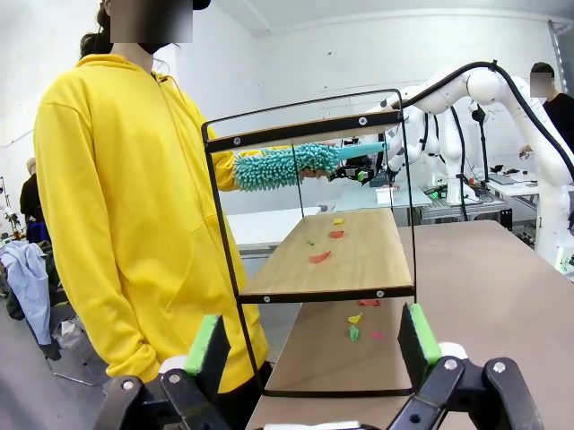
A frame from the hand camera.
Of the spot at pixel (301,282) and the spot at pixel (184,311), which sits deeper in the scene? spot at pixel (184,311)
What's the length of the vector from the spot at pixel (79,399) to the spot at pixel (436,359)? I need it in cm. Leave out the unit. 200.5
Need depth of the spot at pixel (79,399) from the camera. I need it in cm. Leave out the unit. 137.1
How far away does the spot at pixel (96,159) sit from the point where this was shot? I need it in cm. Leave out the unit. 37.0
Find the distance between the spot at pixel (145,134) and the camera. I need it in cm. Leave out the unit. 41.1
